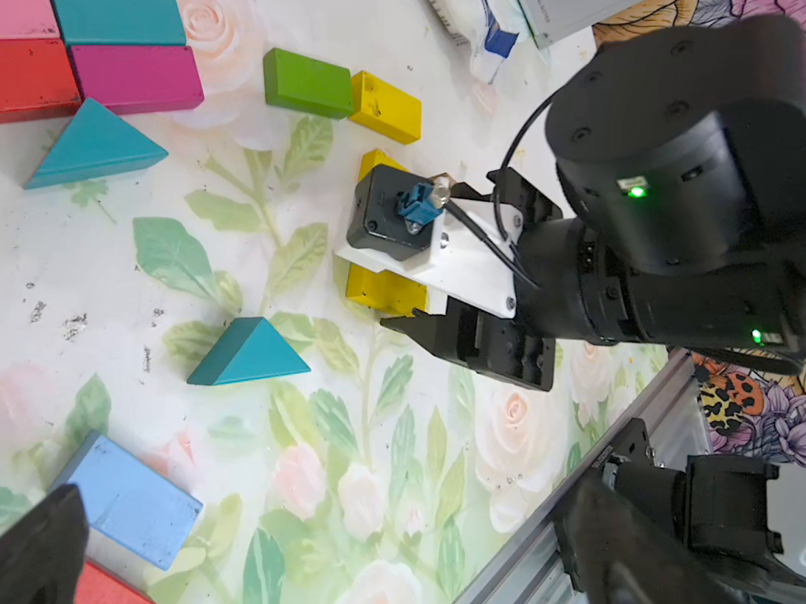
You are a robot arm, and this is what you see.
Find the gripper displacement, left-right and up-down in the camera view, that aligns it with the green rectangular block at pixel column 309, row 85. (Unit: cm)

1.7 cm left, 2.4 cm up.

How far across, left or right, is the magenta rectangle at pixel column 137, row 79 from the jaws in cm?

9.7 cm left.

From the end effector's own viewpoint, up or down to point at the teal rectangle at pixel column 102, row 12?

Up.

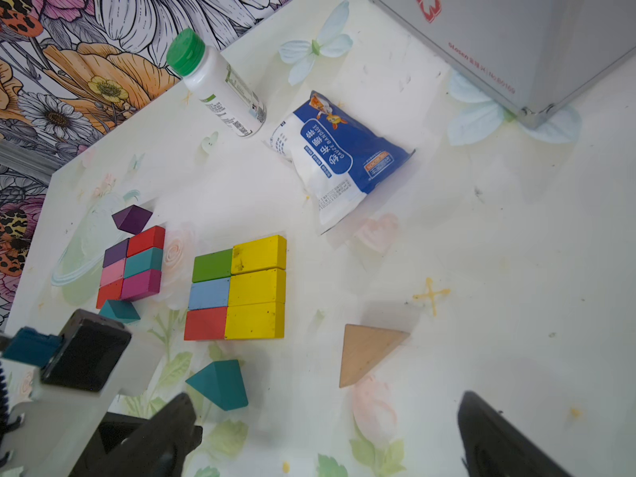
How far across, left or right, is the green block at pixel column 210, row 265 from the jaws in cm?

13.1 cm left.

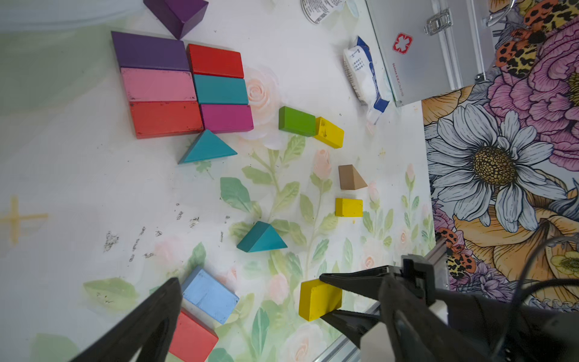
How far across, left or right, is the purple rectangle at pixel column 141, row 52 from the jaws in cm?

13.3 cm left.

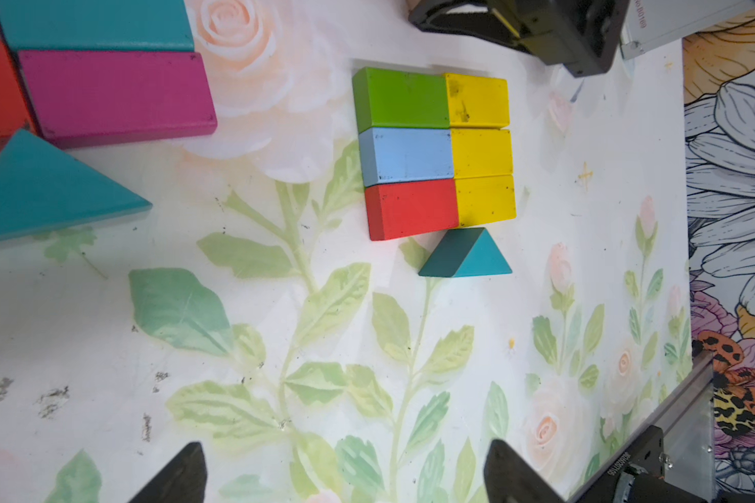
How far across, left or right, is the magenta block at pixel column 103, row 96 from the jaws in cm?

9.3 cm left.

